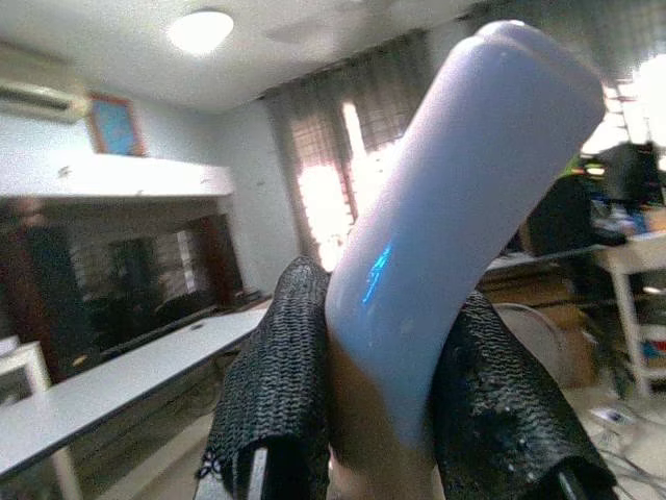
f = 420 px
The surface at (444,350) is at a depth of 6.6 cm.
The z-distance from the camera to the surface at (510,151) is 6.5 cm.
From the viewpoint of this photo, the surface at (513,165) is 6.5 cm away.
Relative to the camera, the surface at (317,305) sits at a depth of 7.9 cm.
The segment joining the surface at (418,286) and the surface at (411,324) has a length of 0.6 cm.
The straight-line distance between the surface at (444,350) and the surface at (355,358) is 1.5 cm.
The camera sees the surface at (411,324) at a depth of 6.5 cm.
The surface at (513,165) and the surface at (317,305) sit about 4.1 cm from each other.
